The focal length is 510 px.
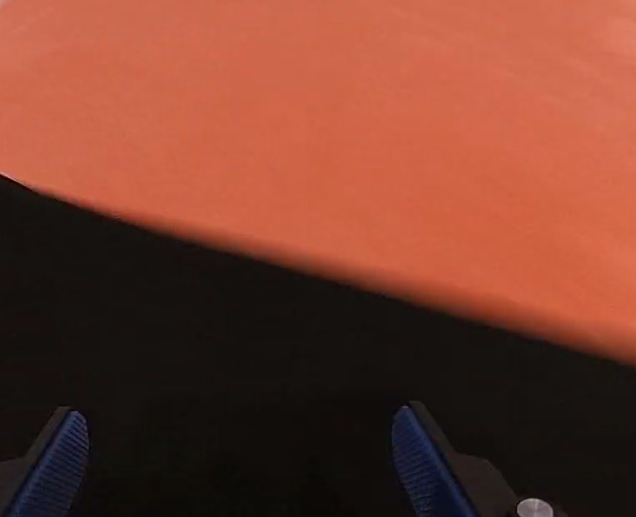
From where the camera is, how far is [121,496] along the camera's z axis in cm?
14.0

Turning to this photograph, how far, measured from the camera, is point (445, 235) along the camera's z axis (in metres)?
0.224

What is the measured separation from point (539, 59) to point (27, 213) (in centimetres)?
36.6

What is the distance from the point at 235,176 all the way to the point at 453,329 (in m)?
0.139

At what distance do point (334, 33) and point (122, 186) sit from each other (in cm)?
22.5

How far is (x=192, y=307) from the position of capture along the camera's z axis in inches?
7.46

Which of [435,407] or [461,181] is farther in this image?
[461,181]

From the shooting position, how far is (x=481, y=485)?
84 mm

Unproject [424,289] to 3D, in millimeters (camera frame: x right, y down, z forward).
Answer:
(43, 12, 203)

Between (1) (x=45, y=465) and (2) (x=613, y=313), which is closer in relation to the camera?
(1) (x=45, y=465)

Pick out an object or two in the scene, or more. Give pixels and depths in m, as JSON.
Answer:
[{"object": "orange bedspread", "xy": [366, 82], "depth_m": 0.324}]

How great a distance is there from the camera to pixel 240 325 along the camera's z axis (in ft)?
0.602

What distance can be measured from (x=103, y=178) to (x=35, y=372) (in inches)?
5.26

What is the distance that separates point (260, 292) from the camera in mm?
195

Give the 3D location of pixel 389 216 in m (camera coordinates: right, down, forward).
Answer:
(0.033, -0.020, 0.235)

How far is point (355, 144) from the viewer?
10.86 inches

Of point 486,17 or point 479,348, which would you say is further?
point 486,17

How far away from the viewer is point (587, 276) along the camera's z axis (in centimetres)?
20.2
